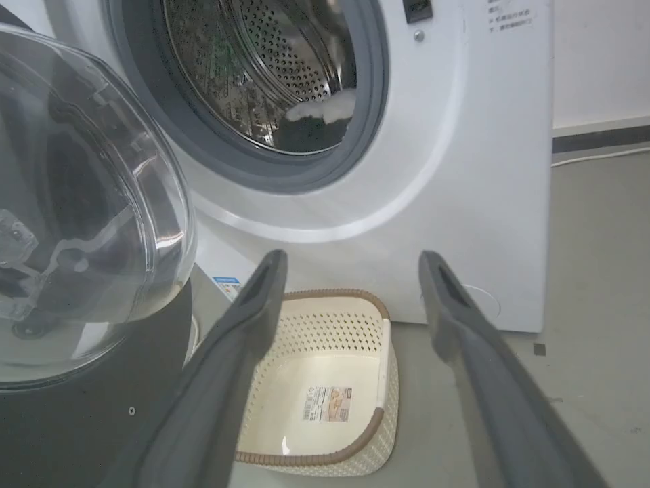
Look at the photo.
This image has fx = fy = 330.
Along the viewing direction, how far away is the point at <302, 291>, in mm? 556 mm.
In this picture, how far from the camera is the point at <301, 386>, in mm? 597 mm.
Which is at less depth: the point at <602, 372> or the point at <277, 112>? The point at <602, 372>.
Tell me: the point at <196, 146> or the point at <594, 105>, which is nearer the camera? The point at <196, 146>.
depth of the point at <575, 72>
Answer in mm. 663 mm.
